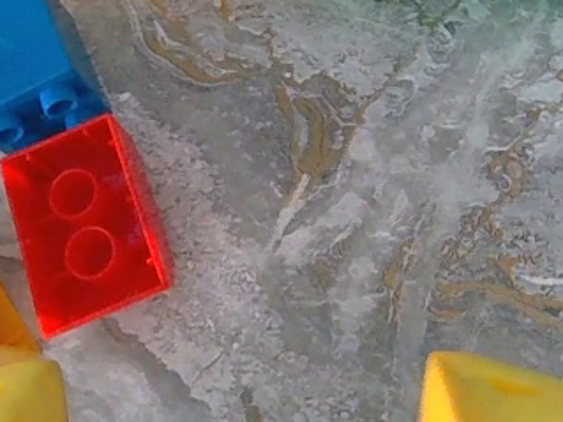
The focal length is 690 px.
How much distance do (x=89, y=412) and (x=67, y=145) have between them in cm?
6.7

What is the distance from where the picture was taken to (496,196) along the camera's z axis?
0.587ft

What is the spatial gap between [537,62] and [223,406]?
121 mm

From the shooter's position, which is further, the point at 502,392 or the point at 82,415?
the point at 82,415

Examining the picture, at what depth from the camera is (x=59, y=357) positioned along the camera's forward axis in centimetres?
18.2

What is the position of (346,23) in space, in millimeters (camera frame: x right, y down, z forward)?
(19, -54, 196)

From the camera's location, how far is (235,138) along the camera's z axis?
0.19 metres

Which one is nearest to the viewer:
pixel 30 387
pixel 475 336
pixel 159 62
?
pixel 30 387

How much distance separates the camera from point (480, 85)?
187 mm

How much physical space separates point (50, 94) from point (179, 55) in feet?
0.15

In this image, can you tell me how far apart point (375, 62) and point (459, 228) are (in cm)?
5.1

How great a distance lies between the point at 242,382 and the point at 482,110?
0.09 meters

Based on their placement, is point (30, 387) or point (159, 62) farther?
point (159, 62)

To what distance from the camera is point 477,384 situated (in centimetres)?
8.4

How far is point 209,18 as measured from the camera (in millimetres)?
202

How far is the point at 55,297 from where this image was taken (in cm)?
16.2

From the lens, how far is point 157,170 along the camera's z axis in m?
0.19

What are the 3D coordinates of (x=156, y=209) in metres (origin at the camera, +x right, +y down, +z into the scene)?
(-0.034, -0.001, 0.184)

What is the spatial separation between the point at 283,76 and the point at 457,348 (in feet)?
0.28

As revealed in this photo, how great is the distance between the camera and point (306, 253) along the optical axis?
0.18m

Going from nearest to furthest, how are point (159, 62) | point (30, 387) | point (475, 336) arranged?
point (30, 387) → point (475, 336) → point (159, 62)

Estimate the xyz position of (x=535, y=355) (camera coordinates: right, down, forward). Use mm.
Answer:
(59, 33, 169)
